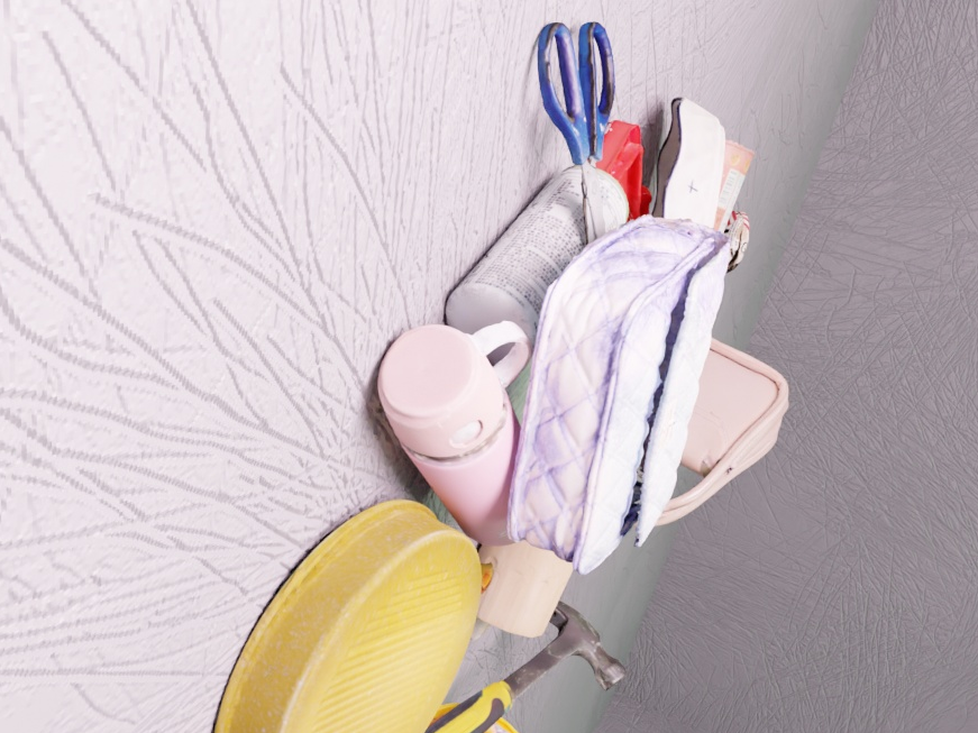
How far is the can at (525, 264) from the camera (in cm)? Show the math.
Edges: (598, 168), (469, 334)
True size parallel to the image plane ≈ 12.7 cm
Size in pixels = √((598 − 469)² + (334 − 168)²) = 210 px
Focal length ≈ 1030 px
Depth = focal length × true size ÷ size in pixels = 1030 × 12.7 ÷ 210 = 62.3 cm
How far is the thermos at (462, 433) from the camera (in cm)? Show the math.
Edges: (503, 321), (482, 545)
True size parallel to the image plane ≈ 13.3 cm
Size in pixels = √((503 − 482)² + (545 − 321)²) = 225 px
Depth = focal length × true size ÷ size in pixels = 1030 × 13.3 ÷ 225 = 60.9 cm
